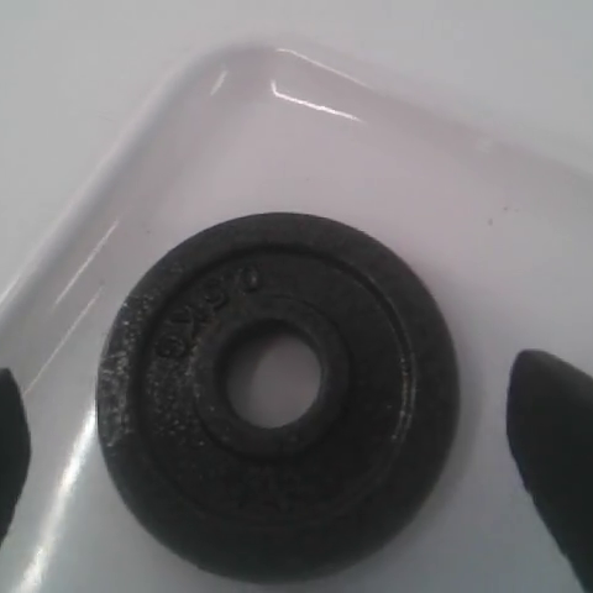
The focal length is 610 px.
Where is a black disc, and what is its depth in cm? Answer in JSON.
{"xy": [293, 500], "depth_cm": 13.9}
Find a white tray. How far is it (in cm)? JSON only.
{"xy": [529, 247], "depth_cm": 17.0}
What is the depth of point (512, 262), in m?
0.169
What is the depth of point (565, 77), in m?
0.194
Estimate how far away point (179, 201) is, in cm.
18.9
